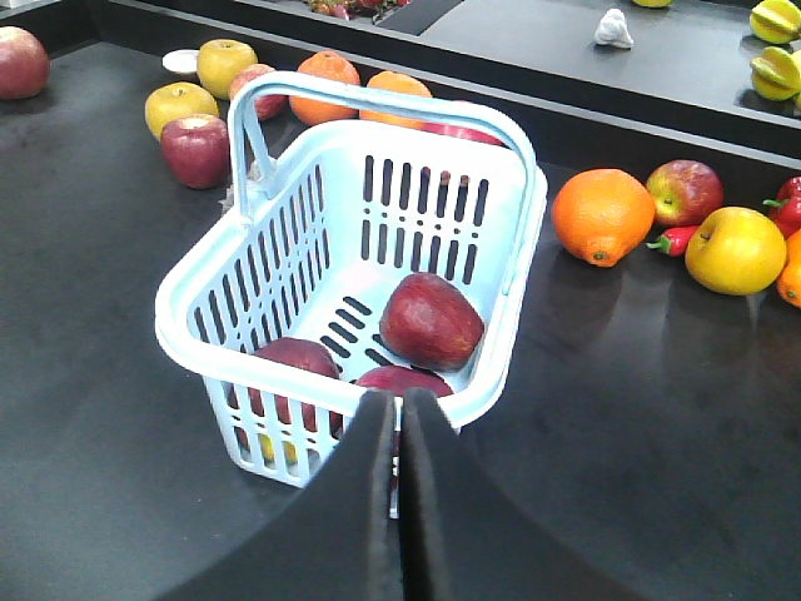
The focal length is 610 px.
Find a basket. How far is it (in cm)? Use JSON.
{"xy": [352, 212], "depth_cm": 55.0}
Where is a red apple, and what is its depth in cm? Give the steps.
Position in the image: (23, 55)
Opposite edges: (25, 30), (25, 97)
Size in the image = 97 - 30 = 67 px
Actual size: about 8.3 cm
Distance = focal length * actual size / size in the image = 610 * 8.3 / 67 = 75.6 cm
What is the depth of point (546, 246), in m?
0.651
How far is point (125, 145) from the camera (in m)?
0.755
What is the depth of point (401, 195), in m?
0.539
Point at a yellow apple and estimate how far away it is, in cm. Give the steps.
Position in the image: (735, 256)
Opposite edges: (712, 289), (762, 214)
Size in the image = sqrt((762 - 712)^2 + (289 - 214)^2) = 90 px
Actual size: about 8.0 cm
Distance = focal length * actual size / size in the image = 610 * 8.0 / 90 = 54.2 cm
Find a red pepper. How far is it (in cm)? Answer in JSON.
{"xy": [673, 241], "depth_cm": 63.5}
